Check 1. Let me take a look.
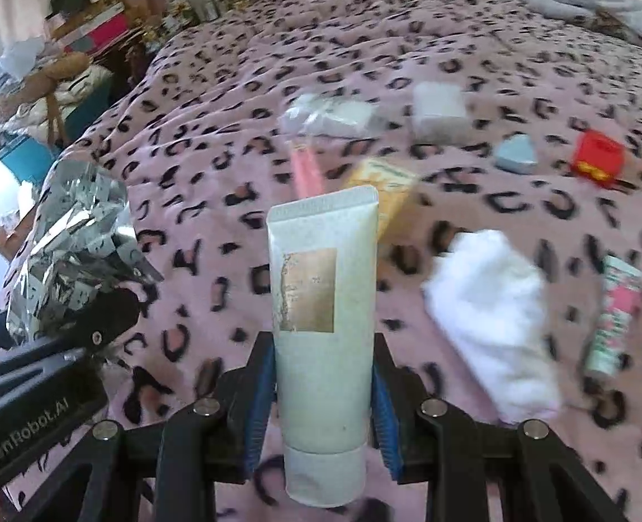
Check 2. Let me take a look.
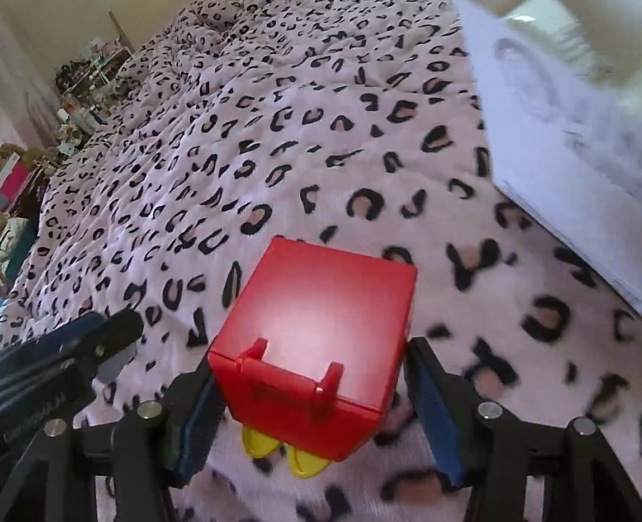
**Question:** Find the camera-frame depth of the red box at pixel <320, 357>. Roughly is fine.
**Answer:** around 0.08 m

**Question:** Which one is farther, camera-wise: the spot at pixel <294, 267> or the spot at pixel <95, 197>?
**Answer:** the spot at pixel <95, 197>

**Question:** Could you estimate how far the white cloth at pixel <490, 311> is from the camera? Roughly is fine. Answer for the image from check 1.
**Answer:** around 0.18 m

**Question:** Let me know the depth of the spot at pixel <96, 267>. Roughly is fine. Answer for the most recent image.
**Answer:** around 0.44 m

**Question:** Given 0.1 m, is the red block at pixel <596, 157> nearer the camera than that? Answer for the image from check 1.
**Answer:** no

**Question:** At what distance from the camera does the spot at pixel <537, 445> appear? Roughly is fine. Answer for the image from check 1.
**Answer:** around 0.06 m

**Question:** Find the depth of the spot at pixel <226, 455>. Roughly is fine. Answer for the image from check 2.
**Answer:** around 0.22 m

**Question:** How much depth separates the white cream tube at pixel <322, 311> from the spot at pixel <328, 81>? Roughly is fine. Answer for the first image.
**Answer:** around 0.35 m

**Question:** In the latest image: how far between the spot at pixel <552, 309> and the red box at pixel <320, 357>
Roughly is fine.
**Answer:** around 0.17 m

